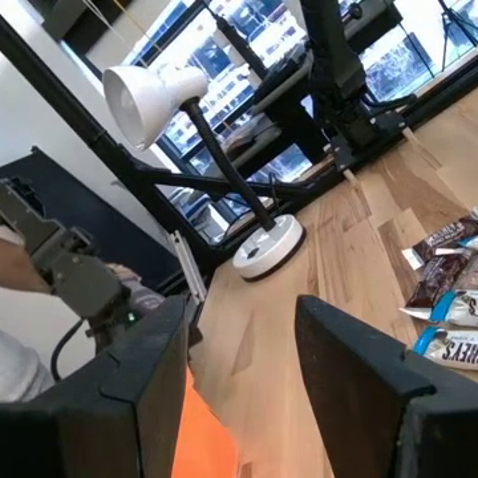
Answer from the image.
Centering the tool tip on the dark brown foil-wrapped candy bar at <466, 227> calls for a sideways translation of 0.217m to the right.
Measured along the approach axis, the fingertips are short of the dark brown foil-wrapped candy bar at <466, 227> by 0.264m.
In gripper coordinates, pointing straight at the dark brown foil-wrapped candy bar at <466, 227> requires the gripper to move down.
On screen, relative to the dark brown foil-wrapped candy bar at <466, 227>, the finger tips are lower.
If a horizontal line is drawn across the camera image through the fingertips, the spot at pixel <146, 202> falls above it.
